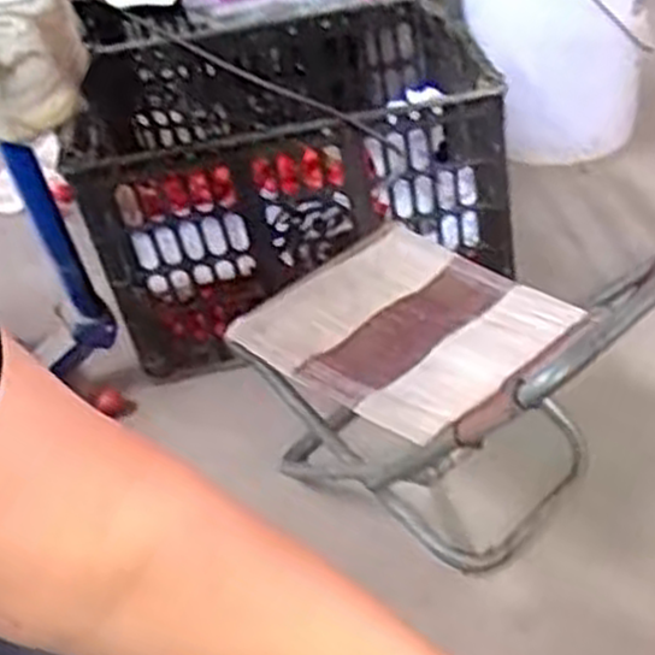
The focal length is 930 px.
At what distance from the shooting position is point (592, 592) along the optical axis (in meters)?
0.837

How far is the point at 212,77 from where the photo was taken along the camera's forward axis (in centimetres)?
137.5

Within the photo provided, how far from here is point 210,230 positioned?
1.104m

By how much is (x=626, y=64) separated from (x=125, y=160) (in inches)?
29.08

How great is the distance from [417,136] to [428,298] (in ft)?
0.831

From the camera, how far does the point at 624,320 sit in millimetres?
581

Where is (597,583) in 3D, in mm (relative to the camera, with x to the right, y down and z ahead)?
(256, 243, 838)

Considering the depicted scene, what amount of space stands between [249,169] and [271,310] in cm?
22.2

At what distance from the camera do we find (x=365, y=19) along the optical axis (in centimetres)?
133.4

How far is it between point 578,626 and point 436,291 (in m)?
0.355

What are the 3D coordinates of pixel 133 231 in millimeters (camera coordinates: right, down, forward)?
(-206, -100, 1096)

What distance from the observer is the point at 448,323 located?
2.937ft

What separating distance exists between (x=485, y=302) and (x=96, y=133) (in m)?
0.554

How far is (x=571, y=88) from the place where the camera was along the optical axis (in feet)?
4.673

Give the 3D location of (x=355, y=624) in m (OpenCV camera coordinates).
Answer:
(0.011, 0.115, 0.353)

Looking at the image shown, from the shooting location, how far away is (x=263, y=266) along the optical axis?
44.87 inches

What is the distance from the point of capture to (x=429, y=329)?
89.6cm
